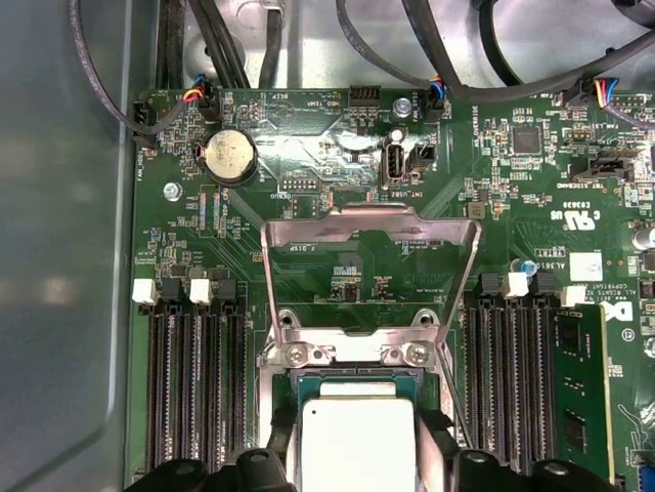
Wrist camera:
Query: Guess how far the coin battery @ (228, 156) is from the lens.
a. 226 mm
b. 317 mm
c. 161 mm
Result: c
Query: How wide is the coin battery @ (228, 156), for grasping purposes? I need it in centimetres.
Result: 2.3 cm
